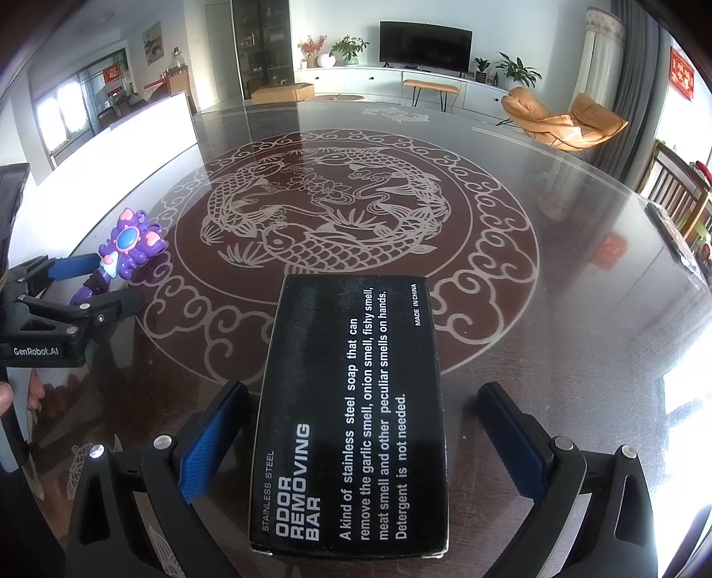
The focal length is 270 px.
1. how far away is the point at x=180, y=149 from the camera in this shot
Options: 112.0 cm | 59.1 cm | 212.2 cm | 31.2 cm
31.2 cm
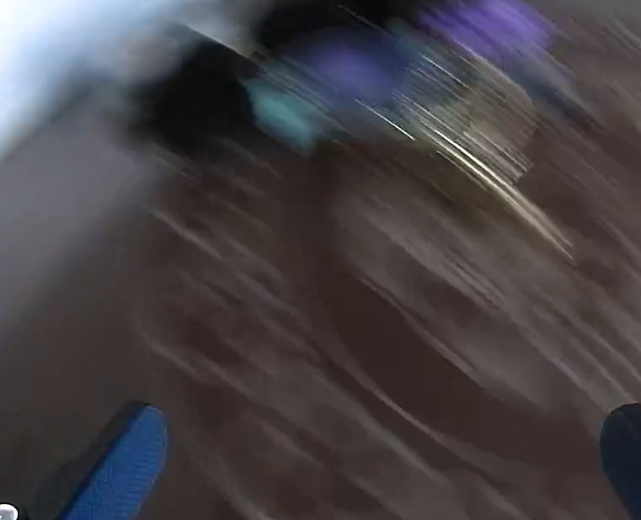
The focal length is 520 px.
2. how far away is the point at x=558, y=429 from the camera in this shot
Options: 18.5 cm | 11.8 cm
11.8 cm
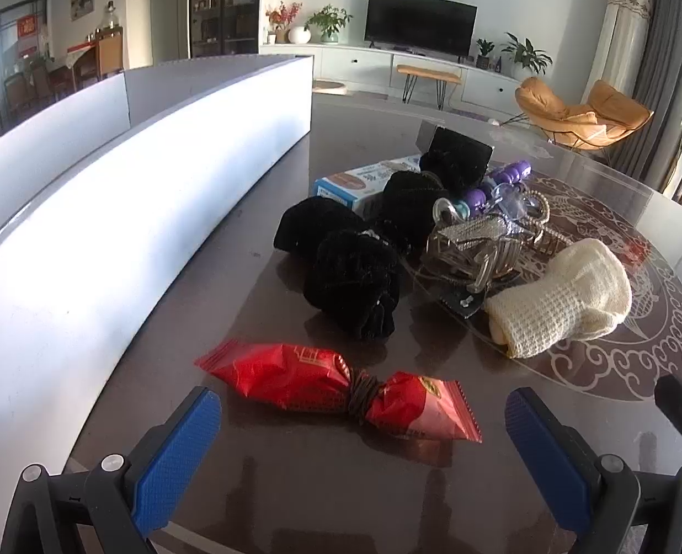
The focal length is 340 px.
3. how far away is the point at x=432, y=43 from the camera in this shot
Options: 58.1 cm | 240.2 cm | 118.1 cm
240.2 cm
